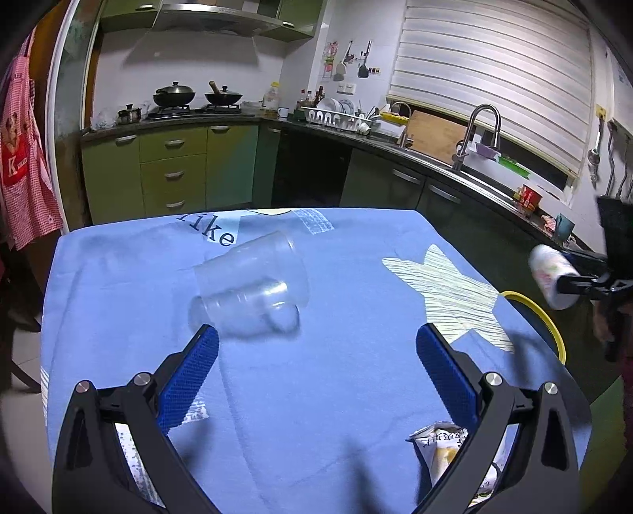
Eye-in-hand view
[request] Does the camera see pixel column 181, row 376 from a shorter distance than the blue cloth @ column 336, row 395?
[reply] yes
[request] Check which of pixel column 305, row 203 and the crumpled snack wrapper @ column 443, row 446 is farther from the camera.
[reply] Pixel column 305, row 203, by depth.
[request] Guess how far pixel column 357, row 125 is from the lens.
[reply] It's about 142.5 centimeters away.
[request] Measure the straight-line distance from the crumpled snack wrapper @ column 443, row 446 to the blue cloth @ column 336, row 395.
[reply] They're about 10.0 centimeters apart.
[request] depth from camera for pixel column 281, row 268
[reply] It's roughly 19.9 centimeters from the lens.
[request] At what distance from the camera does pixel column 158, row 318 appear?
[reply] Close to 18.9 centimeters.
